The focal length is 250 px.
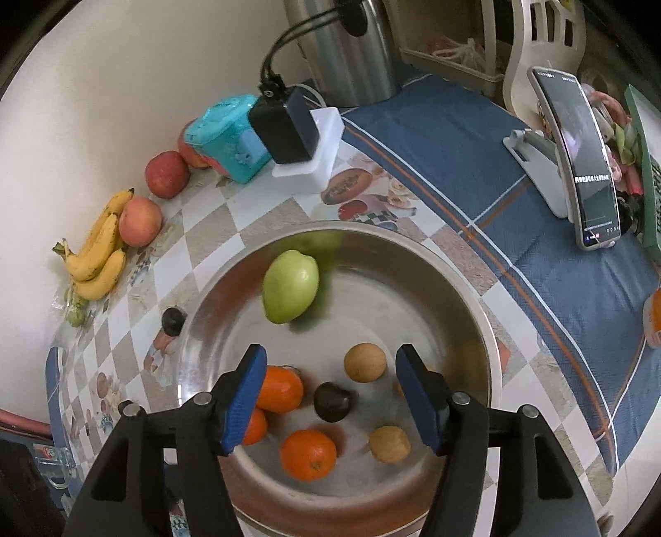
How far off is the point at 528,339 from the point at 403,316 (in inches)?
3.84

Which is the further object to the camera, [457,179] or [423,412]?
[457,179]

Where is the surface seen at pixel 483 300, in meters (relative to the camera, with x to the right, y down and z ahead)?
(0.110, 0.011, 0.157)

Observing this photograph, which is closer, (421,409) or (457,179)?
(421,409)

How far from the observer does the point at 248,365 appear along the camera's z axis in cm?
9.7

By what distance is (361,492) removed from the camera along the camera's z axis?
0.438 feet

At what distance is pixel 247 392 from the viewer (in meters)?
0.087

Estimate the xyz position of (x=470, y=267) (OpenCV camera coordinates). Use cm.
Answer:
(10.6, -1.2, 16.8)

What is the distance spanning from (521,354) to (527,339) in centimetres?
1.2

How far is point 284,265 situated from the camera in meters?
0.172

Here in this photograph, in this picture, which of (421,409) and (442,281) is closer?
(421,409)

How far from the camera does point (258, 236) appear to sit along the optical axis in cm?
23.6

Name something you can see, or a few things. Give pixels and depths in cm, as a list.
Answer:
- teal box (227, 136): 21.2 cm
- steel bowl (466, 297): 13.2 cm
- dark fruit (333, 401): 14.7 cm

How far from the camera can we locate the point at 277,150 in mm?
201

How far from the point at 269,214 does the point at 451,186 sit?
0.176 metres

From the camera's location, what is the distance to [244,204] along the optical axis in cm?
26.1

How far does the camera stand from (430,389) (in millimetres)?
76

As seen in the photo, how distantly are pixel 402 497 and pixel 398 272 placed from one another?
156mm
